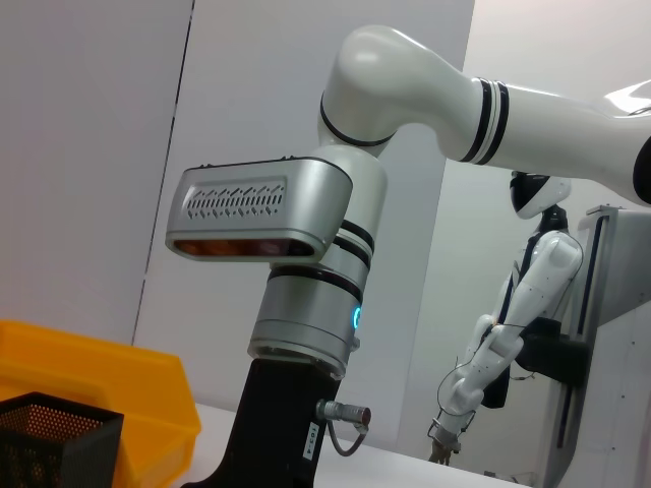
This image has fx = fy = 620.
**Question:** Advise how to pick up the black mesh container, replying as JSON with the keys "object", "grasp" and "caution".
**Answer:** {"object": "black mesh container", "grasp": "pinch one of its upper walls from above", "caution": "use gentle force and avoid bumping the yellow bin beside it"}

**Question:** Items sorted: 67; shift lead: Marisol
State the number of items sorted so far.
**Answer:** So far, 67 items have been sorted.

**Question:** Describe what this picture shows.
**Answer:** A white and silver robot arm with a camera-like sensor stands in front of pale wall panels, with a yellow bin and a black mesh container at the lower left and another robot in the background on the right.

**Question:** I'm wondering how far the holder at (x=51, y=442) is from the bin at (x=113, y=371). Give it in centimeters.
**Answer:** 23.2

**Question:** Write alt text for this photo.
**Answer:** Tilted view of a white robot arm near a yellow bin, with a second robot in the background.

